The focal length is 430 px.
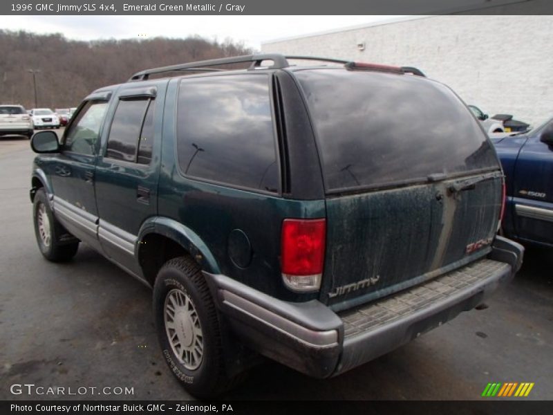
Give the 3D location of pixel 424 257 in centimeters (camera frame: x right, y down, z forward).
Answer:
(84, 28, 242)

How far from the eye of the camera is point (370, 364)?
2.97 metres

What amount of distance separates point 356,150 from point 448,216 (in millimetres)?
747

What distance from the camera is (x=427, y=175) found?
2.40 metres

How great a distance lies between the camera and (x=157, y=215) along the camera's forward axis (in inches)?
107

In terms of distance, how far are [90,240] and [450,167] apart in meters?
2.94

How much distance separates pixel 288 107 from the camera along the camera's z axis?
206 cm

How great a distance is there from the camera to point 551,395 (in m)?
2.64

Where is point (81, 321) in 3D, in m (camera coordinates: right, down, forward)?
(-1.58, 0.93, 3.47)

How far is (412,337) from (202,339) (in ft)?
3.71

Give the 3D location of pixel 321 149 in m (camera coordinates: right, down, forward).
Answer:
(0.21, -0.28, 2.03)

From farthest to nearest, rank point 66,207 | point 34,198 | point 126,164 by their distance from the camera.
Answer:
1. point 34,198
2. point 66,207
3. point 126,164

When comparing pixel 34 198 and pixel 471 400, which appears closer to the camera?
pixel 471 400

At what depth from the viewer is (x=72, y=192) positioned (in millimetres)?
3955

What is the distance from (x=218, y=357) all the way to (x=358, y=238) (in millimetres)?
1002

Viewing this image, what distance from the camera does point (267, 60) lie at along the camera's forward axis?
236 cm

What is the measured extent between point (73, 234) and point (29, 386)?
1748mm

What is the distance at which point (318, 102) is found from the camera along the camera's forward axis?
7.01 feet

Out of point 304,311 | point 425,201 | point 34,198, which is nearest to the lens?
point 304,311

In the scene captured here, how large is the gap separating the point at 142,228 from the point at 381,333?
5.51 feet

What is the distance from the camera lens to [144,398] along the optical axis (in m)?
2.61

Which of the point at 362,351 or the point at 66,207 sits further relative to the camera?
the point at 66,207

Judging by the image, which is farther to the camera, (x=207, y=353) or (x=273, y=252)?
(x=207, y=353)
